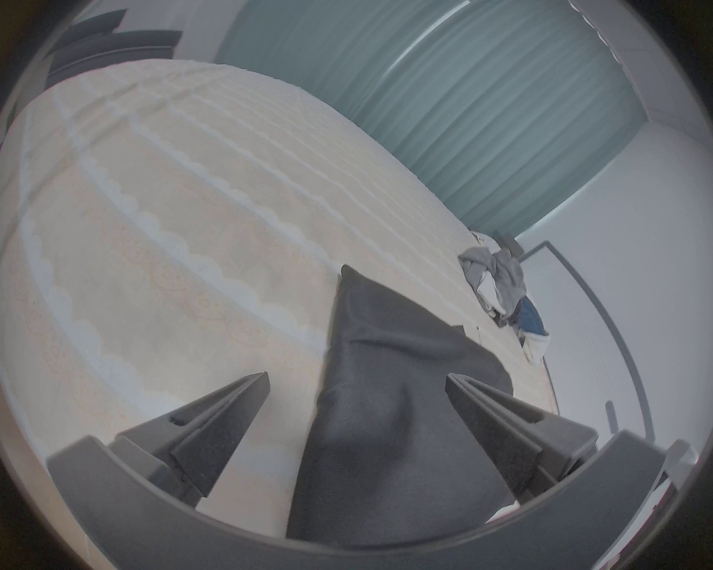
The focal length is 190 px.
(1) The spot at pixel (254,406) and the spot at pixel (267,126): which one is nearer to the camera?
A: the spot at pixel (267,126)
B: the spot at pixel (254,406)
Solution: B
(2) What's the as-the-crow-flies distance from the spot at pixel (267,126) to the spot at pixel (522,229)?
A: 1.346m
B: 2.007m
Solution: B
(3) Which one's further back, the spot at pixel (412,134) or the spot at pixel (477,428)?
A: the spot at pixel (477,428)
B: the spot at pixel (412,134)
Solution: B
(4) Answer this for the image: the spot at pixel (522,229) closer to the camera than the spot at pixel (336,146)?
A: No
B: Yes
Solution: A
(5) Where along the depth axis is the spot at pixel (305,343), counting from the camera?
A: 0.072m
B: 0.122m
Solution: B
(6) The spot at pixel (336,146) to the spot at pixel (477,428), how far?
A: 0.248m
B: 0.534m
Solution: B
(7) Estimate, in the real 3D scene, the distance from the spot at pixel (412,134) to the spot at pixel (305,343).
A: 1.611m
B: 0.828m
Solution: A
